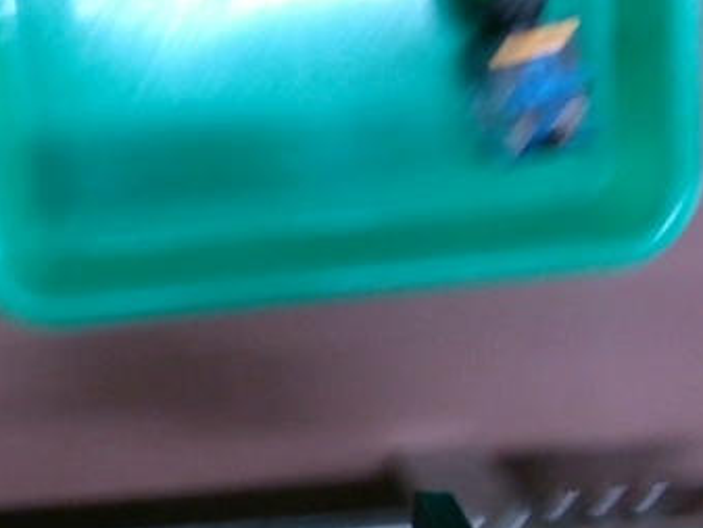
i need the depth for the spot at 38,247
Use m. 0.276 m
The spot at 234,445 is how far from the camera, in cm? 31.1 cm
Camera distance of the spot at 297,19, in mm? 278 mm
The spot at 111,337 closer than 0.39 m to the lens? Yes
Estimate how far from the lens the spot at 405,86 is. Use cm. 29.0 cm
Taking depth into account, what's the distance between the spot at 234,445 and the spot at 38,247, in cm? 10.6 cm
